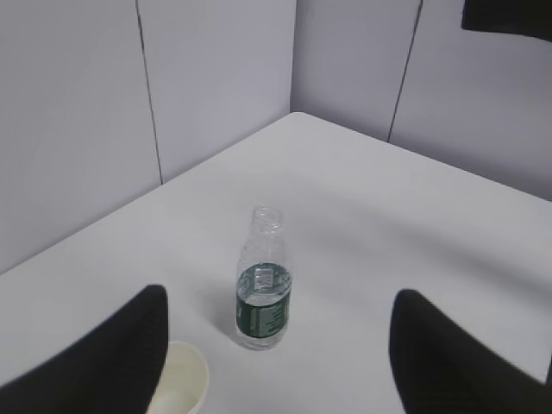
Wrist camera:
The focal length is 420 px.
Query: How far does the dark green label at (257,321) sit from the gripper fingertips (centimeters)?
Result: Around 34 cm, I'd say.
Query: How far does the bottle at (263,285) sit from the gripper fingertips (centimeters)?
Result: Around 32 cm, I'd say.
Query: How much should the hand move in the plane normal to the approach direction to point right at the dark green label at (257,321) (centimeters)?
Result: It's 2 cm to the left and 21 cm down.
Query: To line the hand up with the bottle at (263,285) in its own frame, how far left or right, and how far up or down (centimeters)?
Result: Aligning the claw with the bottle at (263,285) in the gripper's frame takes 2 cm to the left and 17 cm down.
